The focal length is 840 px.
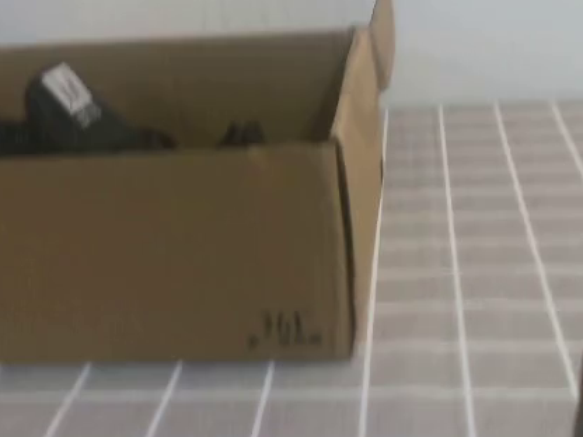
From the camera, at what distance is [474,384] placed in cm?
39.6

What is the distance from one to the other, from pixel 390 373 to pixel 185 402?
0.328 ft

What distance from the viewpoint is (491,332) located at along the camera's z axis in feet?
1.426

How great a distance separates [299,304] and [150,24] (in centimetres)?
42.2

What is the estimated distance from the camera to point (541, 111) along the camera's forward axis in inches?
29.02

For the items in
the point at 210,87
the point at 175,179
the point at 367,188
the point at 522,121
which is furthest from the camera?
the point at 522,121

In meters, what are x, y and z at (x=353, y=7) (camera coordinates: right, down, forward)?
(0.053, -0.180, 0.723)

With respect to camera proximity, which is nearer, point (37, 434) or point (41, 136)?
point (37, 434)

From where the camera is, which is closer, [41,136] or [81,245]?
[81,245]

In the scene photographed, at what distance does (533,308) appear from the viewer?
451 millimetres

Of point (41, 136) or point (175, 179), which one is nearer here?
point (175, 179)

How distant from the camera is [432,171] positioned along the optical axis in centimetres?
63.4

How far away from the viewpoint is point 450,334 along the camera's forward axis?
43.6cm

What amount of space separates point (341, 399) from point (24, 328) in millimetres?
166

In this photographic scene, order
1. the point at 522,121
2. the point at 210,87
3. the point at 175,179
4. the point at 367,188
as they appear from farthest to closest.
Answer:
the point at 522,121 > the point at 210,87 > the point at 367,188 > the point at 175,179

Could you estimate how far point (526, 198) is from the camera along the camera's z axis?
57.9 cm

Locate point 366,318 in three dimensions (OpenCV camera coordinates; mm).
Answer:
(41, 55, 455)

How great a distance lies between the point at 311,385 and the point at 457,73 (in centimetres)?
42.3

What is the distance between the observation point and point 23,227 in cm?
39.9

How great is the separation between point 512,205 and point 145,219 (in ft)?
0.933

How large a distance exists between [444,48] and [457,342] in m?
0.375

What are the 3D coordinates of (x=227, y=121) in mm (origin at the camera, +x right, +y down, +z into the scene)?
(-44, -67, 581)

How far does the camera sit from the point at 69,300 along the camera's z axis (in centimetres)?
41.9
